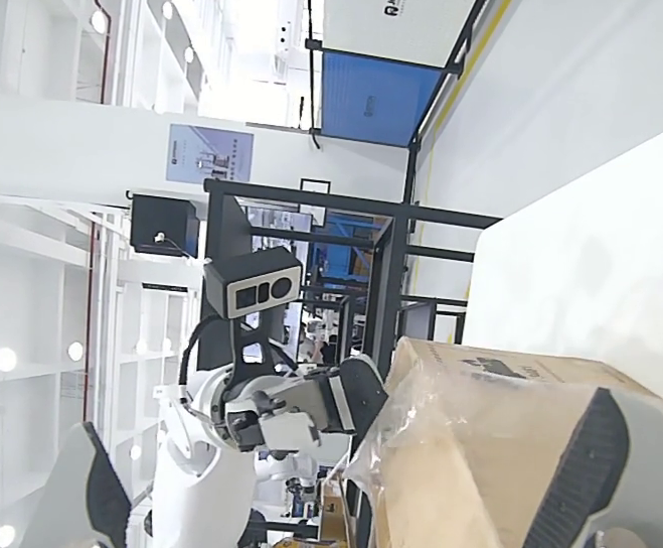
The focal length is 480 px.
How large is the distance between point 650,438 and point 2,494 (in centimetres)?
568.5

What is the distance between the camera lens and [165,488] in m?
0.46

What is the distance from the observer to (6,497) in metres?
4.46

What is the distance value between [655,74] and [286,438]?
1.61 m

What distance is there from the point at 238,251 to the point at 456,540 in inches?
35.10

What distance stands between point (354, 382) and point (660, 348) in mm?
207

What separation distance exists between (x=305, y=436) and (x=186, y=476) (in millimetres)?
181

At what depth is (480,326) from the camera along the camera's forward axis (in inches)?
28.07

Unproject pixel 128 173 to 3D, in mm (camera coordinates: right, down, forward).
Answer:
(-1299, -620, 3398)

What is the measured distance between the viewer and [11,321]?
4.69m

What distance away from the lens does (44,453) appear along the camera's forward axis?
498.8cm

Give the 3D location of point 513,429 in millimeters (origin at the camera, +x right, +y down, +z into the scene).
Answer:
(92, 78, 231)

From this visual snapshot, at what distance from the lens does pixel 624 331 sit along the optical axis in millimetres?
348

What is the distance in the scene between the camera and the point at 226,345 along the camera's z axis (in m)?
0.40

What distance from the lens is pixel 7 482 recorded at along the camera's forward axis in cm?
447.7

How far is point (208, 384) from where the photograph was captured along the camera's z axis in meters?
0.41

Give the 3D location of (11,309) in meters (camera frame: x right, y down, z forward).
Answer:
(-2.953, 0.346, 4.698)
